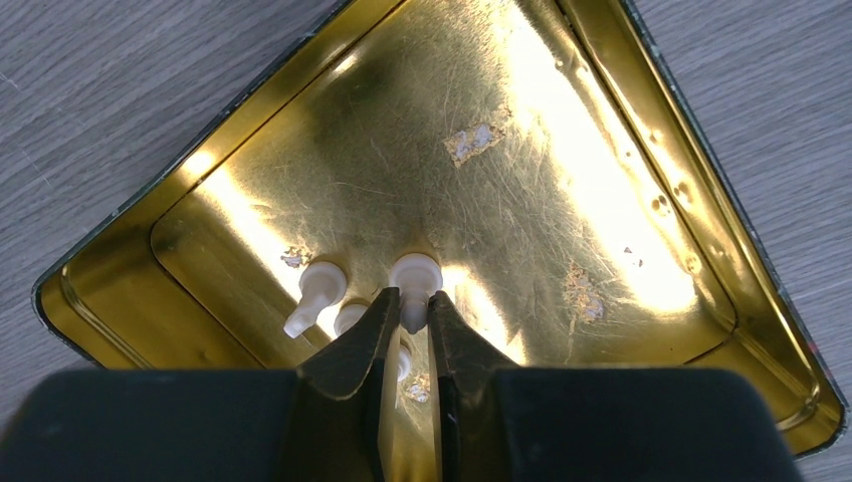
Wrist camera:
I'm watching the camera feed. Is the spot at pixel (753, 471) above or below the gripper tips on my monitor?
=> Below.
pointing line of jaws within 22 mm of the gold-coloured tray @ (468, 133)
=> no
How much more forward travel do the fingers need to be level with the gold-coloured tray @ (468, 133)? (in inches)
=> 1.6 in.
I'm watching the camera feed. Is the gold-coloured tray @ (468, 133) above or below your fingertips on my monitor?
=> Above.
